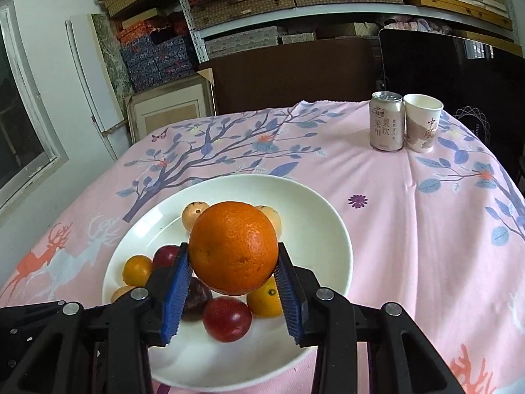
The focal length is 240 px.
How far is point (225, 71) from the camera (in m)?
1.14
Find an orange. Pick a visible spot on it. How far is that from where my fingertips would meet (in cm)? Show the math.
Where the fingertips would meet: at (235, 254), depth: about 12.9 cm
Orange: at (232, 240), depth: about 9.6 cm
Ahead = object depth - fingertip depth = 9.6 - 12.9 = -3.3 cm
Right of the fingertips: about -0.1 cm
Down from the fingertips: about -1.5 cm
Total distance = sqrt(ahead^2 + right^2 + down^2) = sqrt((-3.3)^2 + (-0.1)^2 + (-1.5)^2) = 3.6 cm
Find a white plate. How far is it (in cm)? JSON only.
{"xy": [196, 362], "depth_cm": 15.7}
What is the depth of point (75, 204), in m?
0.47
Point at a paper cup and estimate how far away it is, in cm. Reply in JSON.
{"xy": [423, 110], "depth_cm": 25.6}
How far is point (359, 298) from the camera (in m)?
0.17
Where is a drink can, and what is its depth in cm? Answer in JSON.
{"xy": [386, 110], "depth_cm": 29.7}
